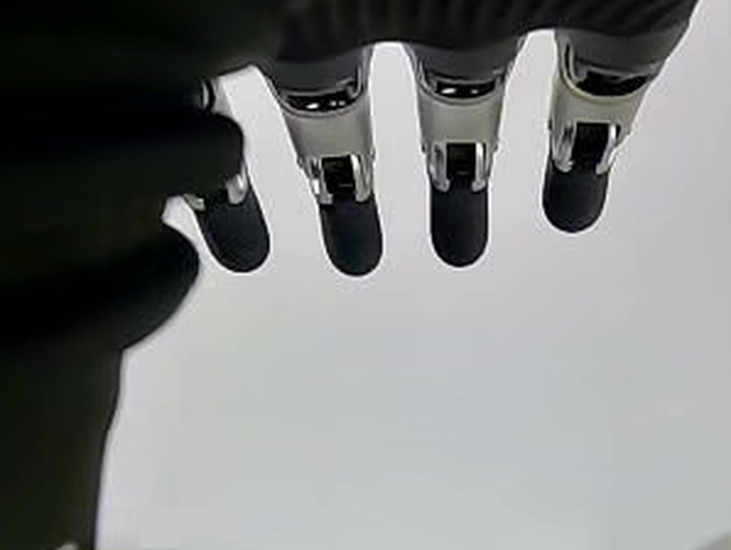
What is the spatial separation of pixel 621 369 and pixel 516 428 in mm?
143

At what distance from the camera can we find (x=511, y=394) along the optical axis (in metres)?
0.786

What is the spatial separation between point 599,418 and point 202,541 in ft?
1.375

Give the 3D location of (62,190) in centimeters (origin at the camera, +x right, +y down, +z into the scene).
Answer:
(-2.1, -0.6, 5.9)

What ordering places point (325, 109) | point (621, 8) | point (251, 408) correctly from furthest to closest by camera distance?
1. point (251, 408)
2. point (325, 109)
3. point (621, 8)

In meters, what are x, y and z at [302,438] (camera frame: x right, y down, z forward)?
(-0.059, 0.155, 0.728)

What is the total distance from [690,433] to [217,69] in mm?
854

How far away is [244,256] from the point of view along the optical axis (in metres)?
0.203

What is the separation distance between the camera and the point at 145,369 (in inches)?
28.38

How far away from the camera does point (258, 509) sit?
0.704 meters

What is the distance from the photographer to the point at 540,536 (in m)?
0.756

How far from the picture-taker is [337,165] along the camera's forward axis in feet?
0.544

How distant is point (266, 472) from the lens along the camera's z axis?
714mm

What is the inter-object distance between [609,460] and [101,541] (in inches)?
19.66

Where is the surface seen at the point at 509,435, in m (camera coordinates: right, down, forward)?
(0.148, 0.167, 0.776)

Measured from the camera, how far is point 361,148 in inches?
6.54

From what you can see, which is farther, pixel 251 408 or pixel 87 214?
pixel 251 408

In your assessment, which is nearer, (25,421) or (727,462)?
(25,421)

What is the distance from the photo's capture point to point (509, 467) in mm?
768

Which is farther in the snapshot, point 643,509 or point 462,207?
point 643,509

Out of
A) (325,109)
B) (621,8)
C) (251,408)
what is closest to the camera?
(621,8)

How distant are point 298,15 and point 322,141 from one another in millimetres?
77
